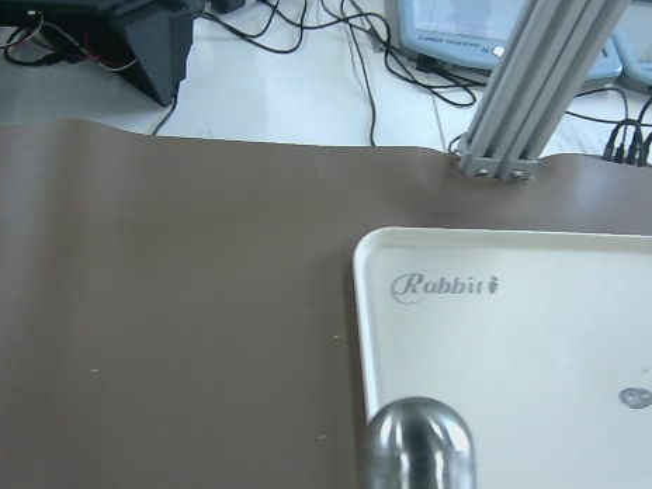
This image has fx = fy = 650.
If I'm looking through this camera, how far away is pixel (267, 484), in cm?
38.8 cm
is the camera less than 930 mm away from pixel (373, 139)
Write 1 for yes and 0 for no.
1
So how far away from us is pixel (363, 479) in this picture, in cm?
12.4 cm
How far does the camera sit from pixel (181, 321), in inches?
17.5 in
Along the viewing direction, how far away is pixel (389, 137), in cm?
74.4 cm
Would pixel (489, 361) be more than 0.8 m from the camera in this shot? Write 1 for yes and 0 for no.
0
